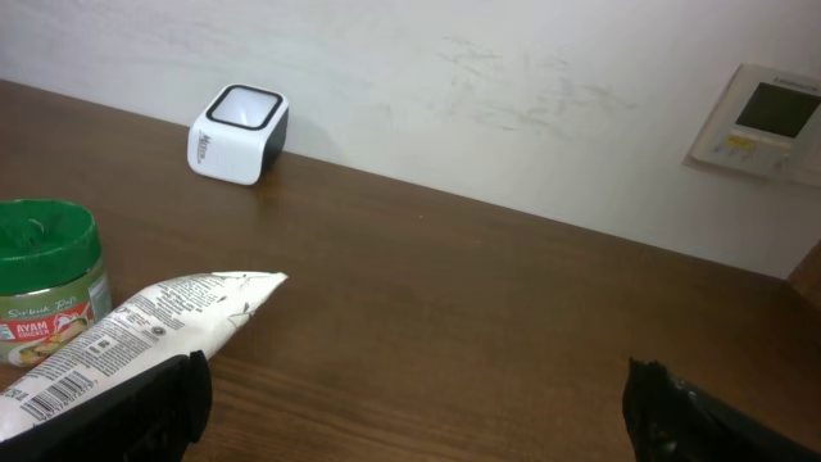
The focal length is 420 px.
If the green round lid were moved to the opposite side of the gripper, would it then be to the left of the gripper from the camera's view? no
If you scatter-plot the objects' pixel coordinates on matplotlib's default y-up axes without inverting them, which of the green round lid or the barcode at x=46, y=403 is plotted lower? the green round lid
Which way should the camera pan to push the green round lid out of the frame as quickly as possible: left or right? right
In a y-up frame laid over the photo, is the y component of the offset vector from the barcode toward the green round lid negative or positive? positive
